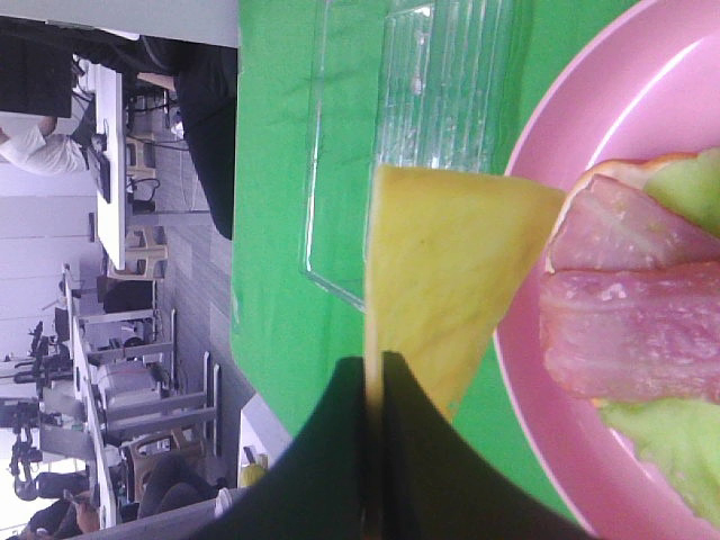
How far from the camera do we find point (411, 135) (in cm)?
35.3

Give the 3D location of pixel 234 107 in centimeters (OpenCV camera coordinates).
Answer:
(-23.3, -26.4, 104.8)

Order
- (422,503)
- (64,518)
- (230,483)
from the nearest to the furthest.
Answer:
(422,503), (64,518), (230,483)

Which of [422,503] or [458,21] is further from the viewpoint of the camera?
[458,21]

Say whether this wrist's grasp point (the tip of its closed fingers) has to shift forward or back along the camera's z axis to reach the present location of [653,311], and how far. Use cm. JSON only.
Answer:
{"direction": "forward", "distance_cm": 6.4}

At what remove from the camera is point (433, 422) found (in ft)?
0.288

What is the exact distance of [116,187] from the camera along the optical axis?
5.693ft

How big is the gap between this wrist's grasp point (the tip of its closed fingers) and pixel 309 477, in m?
0.046

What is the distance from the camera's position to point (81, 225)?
4423mm

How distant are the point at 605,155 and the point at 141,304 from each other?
4.821m

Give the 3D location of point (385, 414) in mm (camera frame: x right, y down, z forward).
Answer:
(4, 28, 94)

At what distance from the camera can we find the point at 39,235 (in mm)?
4306

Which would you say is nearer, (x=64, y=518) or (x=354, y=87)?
(x=354, y=87)

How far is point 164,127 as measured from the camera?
3.857 meters

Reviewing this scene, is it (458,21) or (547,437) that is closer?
(547,437)

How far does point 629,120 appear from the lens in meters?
0.218

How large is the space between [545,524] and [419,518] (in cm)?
1.4

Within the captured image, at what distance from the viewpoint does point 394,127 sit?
1.209 ft

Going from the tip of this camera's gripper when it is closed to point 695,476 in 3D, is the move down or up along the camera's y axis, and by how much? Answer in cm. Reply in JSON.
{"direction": "down", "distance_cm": 4.1}

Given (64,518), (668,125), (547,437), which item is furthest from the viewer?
(64,518)

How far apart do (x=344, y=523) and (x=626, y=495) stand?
18.9cm

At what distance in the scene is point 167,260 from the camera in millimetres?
4189

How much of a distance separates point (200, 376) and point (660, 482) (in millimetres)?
3575

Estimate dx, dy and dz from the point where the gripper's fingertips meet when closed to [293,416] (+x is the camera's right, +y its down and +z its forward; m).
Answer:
(-0.064, 0.128, 0.417)

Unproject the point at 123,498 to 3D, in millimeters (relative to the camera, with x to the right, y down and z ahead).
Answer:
(-1387, 1464, 3332)

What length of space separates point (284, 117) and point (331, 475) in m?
0.489

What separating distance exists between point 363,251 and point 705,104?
247mm
